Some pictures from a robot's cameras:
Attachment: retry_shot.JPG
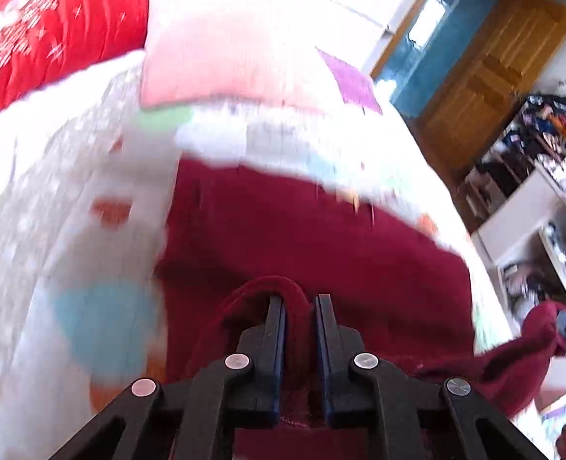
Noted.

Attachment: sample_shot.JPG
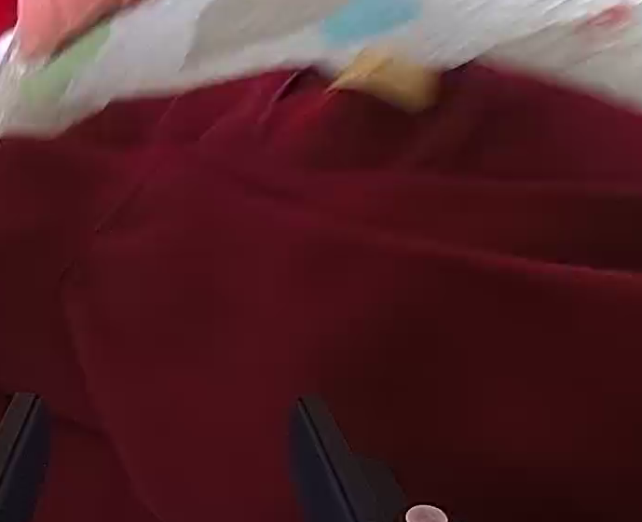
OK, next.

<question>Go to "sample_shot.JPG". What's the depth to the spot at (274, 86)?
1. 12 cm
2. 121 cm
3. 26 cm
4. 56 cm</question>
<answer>3. 26 cm</answer>
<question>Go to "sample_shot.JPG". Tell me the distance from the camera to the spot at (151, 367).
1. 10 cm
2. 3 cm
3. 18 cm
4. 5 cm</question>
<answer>3. 18 cm</answer>
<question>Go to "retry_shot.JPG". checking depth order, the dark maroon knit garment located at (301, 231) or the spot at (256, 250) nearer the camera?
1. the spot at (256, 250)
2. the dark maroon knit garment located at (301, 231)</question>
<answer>1. the spot at (256, 250)</answer>
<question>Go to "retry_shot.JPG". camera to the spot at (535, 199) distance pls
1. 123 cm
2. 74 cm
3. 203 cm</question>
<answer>1. 123 cm</answer>
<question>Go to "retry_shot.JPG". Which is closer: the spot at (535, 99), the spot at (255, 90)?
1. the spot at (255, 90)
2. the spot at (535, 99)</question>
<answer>1. the spot at (255, 90)</answer>
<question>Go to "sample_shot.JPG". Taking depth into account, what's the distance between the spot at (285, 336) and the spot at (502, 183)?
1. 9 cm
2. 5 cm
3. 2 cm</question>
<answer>1. 9 cm</answer>
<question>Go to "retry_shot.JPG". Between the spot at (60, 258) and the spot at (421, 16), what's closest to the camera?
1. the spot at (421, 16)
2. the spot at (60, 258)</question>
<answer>2. the spot at (60, 258)</answer>
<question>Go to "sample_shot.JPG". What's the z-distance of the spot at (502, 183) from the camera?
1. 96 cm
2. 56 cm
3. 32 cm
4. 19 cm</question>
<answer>4. 19 cm</answer>
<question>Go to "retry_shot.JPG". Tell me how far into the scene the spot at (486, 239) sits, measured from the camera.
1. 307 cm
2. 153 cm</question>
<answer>2. 153 cm</answer>
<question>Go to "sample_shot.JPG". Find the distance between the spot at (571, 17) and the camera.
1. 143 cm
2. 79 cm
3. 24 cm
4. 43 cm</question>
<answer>3. 24 cm</answer>
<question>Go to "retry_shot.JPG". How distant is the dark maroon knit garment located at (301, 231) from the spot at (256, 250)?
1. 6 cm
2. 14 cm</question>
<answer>1. 6 cm</answer>
